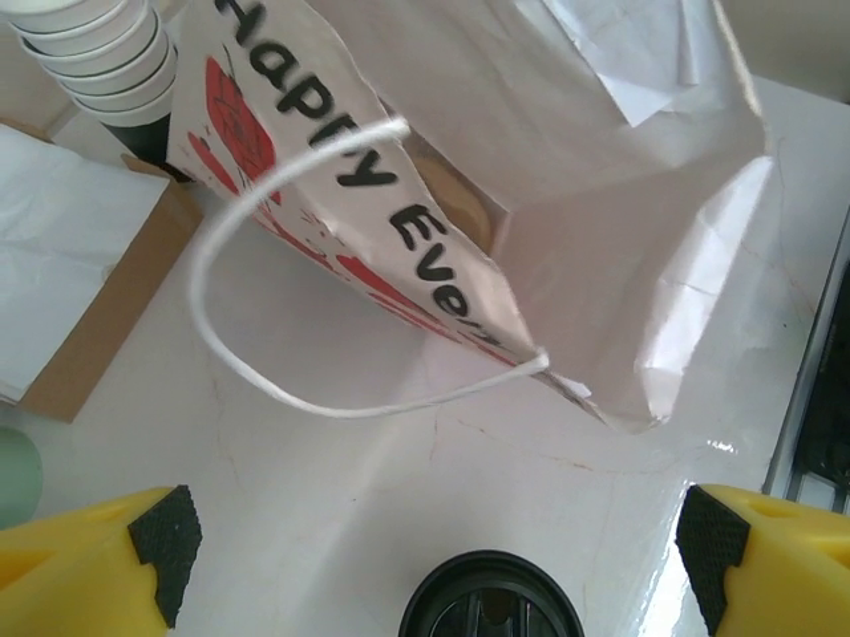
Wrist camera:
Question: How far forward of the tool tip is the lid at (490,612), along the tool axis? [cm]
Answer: 8.9cm forward.

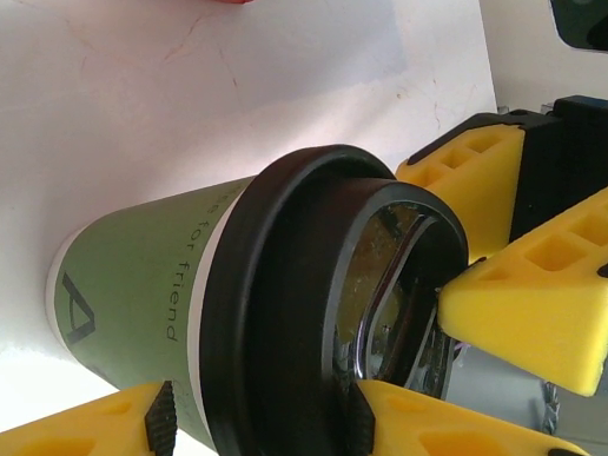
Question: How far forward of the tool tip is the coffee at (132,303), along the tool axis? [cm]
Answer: 2.7cm forward.

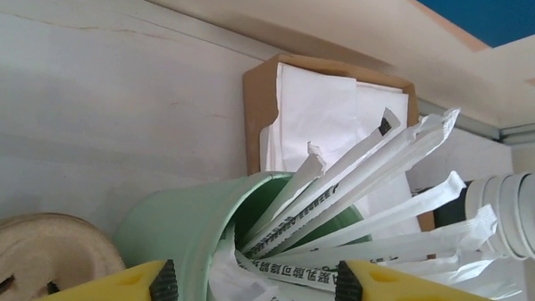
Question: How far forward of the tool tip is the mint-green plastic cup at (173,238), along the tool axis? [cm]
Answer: 6.5cm forward.

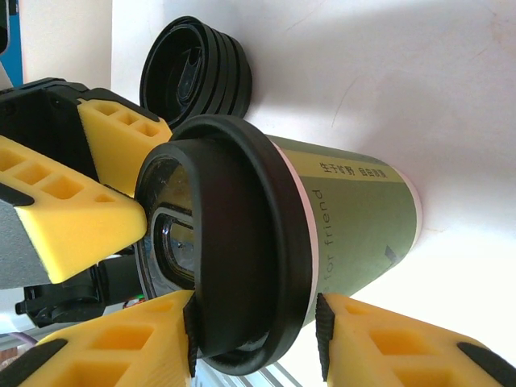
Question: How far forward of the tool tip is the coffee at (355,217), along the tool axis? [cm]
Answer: 2.3cm forward.

